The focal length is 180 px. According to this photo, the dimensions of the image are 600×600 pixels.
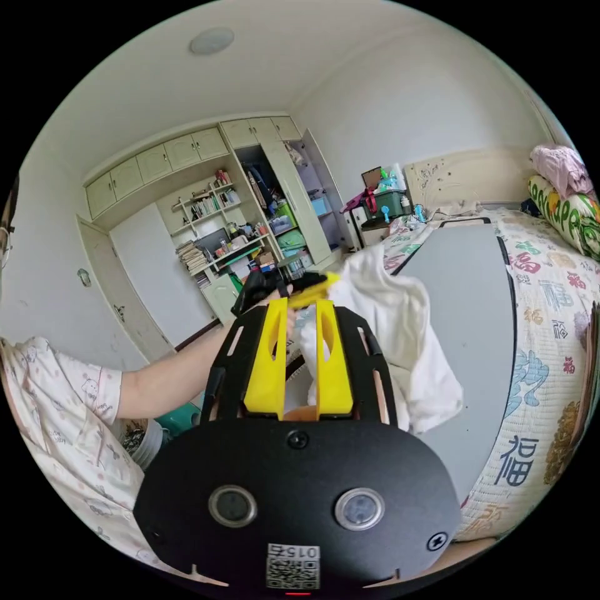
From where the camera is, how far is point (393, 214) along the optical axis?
80.01 inches

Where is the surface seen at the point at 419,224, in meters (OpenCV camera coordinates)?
(1.323, -0.877, 1.548)

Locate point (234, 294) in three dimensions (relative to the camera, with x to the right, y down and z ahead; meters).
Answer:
(-0.991, -0.166, 2.669)

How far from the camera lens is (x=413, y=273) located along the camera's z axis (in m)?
0.719

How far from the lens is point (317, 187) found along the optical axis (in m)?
3.181

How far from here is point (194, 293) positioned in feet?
9.834

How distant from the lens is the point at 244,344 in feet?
0.278

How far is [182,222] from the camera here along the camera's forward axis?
8.580 ft

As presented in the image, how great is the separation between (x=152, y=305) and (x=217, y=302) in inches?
56.17

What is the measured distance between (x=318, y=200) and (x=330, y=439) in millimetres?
3806

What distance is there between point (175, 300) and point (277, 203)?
8.528 ft

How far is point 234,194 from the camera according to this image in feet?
9.289

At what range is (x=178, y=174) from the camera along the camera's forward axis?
1978mm

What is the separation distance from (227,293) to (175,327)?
4.651 ft

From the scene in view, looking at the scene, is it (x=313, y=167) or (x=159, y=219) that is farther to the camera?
(x=313, y=167)

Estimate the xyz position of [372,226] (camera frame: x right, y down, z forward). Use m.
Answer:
(1.032, -1.082, 2.196)

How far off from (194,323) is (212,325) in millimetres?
356

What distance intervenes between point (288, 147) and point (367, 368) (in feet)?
13.302

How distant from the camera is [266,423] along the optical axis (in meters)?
0.049
